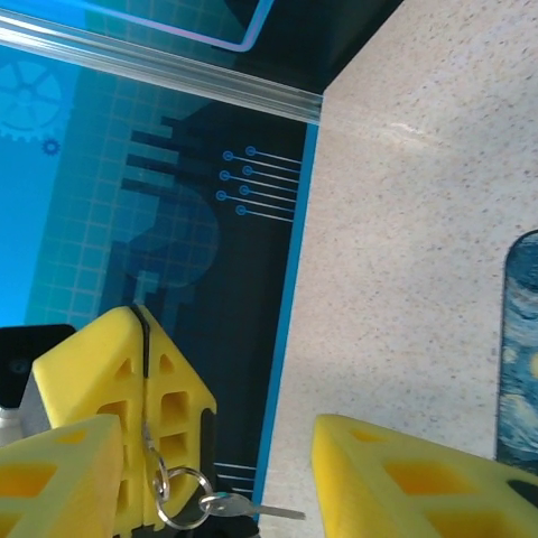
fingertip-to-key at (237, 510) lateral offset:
right by 0.9 cm
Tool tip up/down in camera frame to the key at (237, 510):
down
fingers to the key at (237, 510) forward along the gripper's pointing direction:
4.0 cm
